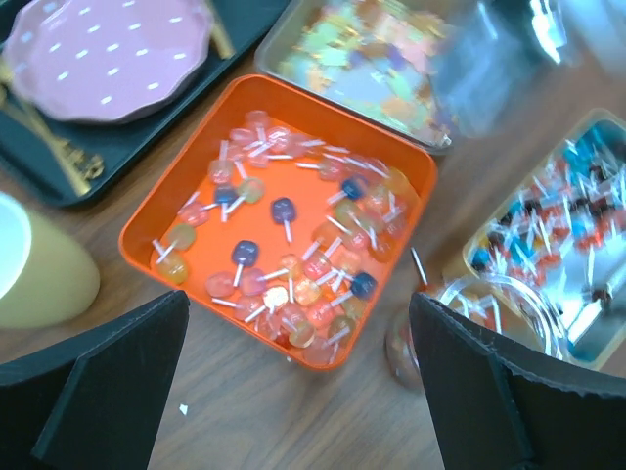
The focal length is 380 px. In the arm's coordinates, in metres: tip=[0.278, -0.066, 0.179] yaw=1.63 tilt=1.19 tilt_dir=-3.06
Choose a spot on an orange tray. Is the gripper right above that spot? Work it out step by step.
Orange tray: pixel (294, 110)
Spot straight below the gripper: (313, 339)
Offset right in the image ≈ -0.017 m
Offset up in the image ≈ 0.193 m
Image right, in the arm's axes = (cos(yaw), sin(yaw)) = (cos(1.63), sin(1.63)) = (-0.059, 0.998)
Image up, in the arm's axes = (-sin(yaw), cos(yaw)) = (-0.998, -0.059)
Move = offset right × image right + offset up × image up = -0.017 × (-0.059, 0.998) + 0.193 × (-0.998, -0.059) = (-0.192, -0.028) m
Target = tip + move = (0.278, -0.066) + (-0.192, -0.028) = (0.086, -0.094) m
Distance to move = √((-0.192)² + (-0.028)²) = 0.194 m
Lined up (within 0.02 m)? 0.194 ≥ 0.02, so no
